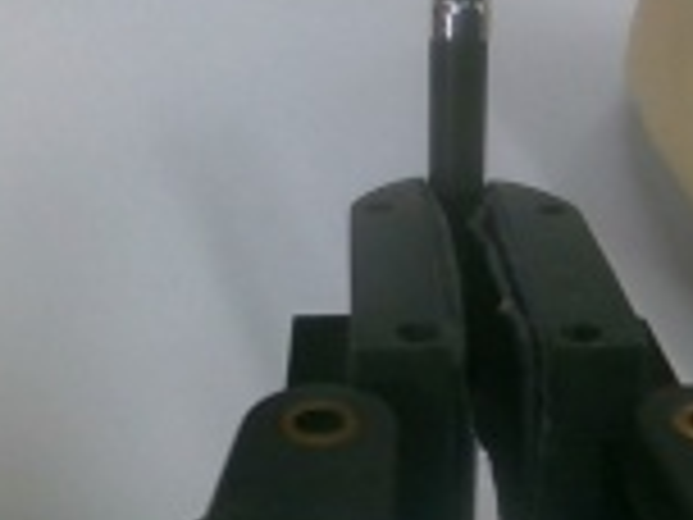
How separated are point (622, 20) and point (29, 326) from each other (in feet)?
0.530

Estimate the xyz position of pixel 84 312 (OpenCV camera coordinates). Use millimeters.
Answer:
(-58, 11, 221)

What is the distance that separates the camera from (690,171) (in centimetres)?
21.0

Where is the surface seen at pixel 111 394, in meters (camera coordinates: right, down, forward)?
(-0.049, 0.028, 0.212)

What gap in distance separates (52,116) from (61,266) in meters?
0.043

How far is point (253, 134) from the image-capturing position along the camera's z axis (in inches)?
9.46

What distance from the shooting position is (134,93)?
0.249m

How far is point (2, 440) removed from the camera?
209mm

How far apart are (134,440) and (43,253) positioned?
0.052m

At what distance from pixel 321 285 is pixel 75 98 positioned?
0.084 metres

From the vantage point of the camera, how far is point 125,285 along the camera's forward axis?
22.4 centimetres

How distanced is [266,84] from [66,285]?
7.0 centimetres

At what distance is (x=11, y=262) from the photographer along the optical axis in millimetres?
229

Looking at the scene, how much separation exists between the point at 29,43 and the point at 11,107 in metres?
0.021

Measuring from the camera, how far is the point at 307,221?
228mm

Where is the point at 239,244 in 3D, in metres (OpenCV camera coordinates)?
(-0.024, -0.004, 0.227)

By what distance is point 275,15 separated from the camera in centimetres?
25.7

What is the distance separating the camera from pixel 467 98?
0.366 feet
